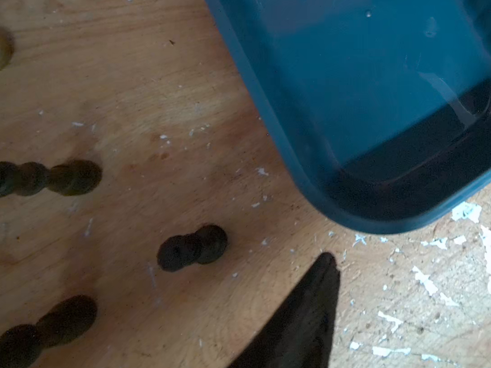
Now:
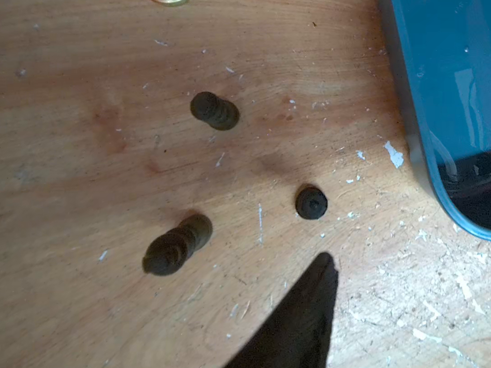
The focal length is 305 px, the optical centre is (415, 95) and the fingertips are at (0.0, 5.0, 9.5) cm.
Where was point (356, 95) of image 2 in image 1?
[242, 105]
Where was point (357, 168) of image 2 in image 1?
[262, 188]
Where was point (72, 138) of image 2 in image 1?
out of view
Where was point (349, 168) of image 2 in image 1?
[251, 190]
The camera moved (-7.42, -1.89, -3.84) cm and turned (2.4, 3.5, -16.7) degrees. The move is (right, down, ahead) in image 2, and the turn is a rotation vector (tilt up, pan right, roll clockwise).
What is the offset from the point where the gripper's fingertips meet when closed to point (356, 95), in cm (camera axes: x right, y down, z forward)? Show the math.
Same point in image 1: (242, 105)
Lens distortion: small
With the camera's turn undone = (242, 105) rotated by (-2.4, -3.5, 16.7) degrees = (220, 63)
Parallax in x = 220 − 356 = -136 px
Pixels from centre = 220 − 415 = -195 px
Depth = (focal length × move right − pixels from centre × move ahead) ÷ parallax = (305 × (-7.42) − (-195) × (-3.84)) ÷ (-136) = (-2263.1 − 748.8) ÷ (-136) = -3011.9 ÷ (-136) = 22.1 cm
Right of the camera = (x − centre x) × depth ÷ focal length = (356 − 415) × 22.1 ÷ 305 = -4.3 cm
Down from the camera = (y − centre y) × depth ÷ focal length = (95 − 95) × 22.1 ÷ 305 = 0.0 cm
Offset = (right, down, depth) − fingertips = (-4.3, 0.0, 22.1) − (0.0, 5.0, 9.5) = (-4.3, -5.0, 12.6) cm
Would the fingertips close on that exact spot? no
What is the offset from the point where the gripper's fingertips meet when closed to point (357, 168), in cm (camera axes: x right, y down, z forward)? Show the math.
Same point in image 1: (262, 188)
Lens distortion: small
With the camera's turn undone = (262, 188) rotated by (-2.4, -3.5, 16.7) degrees = (213, 152)
Parallax in x = 213 − 357 = -144 px
Pixels from centre = 213 − 415 = -202 px
Depth = (focal length × move right − pixels from centre × move ahead) ÷ parallax = (305 × (-7.42) − (-202) × (-3.84)) ÷ (-144) = (-2263.1 − 775.68) ÷ (-144) = -3038.78 ÷ (-144) = 21.1 cm
Right of the camera ≈ -4.0 cm
Down from the camera ≈ 4.8 cm
Offset = (right, down, depth) − fingertips = (-4.0, 4.8, 21.1) − (0.0, 5.0, 9.5) = (-4.0, -0.2, 11.6) cm
Would the fingertips close on that exact spot? no
